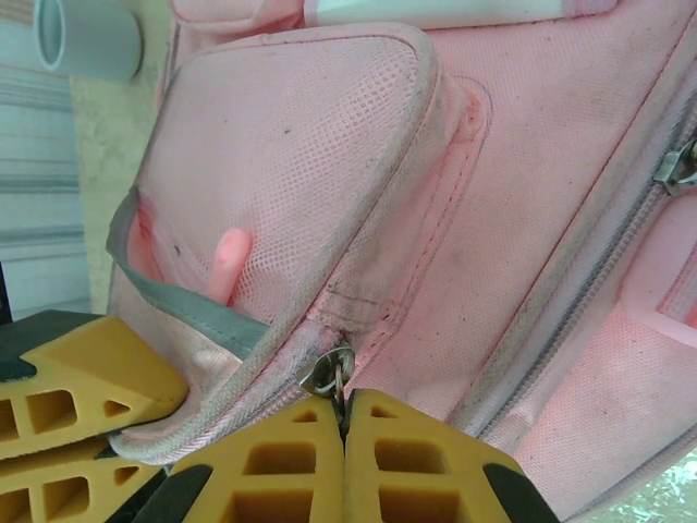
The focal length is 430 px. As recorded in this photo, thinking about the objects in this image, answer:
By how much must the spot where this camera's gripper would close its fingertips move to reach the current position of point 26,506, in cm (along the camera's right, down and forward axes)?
(-7.7, 2.2, 0.6)

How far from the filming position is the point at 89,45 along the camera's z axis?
39.2 centimetres

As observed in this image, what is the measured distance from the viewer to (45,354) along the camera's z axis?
10.5 centimetres

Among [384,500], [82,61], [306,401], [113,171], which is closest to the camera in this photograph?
[384,500]

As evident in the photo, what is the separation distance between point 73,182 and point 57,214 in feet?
0.165

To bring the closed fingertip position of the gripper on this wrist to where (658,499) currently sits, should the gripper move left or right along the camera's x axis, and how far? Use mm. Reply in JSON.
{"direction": "right", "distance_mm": 145}

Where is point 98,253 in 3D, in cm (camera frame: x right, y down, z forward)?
(-34.6, -1.0, 58.0)

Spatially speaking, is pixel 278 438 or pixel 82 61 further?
pixel 82 61

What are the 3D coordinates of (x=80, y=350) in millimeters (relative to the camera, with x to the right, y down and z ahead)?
(-73, 24, 114)

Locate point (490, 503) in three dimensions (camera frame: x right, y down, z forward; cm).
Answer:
(1.8, 3.2, 5.5)

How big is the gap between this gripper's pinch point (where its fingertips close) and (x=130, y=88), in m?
0.494

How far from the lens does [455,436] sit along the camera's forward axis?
0.072 metres

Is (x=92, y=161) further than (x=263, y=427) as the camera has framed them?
Yes

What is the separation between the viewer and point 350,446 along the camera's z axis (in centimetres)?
6.9

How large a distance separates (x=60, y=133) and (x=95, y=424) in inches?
24.71

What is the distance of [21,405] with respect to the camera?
0.101m

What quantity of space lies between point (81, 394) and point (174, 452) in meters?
0.028

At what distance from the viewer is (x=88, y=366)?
110 millimetres

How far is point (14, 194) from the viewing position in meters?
0.560

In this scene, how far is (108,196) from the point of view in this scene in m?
0.534

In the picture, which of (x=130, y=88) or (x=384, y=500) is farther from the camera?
(x=130, y=88)

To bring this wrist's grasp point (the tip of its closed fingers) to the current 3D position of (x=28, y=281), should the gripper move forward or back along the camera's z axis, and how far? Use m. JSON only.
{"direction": "forward", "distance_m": 0.493}

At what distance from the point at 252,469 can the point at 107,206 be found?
1.858 ft

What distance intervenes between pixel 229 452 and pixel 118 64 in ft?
1.549

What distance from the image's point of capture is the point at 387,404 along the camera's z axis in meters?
0.084

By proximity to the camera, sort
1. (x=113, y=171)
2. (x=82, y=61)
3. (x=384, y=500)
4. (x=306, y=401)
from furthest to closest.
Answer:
(x=113, y=171) → (x=82, y=61) → (x=306, y=401) → (x=384, y=500)

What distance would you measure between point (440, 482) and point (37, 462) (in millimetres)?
98
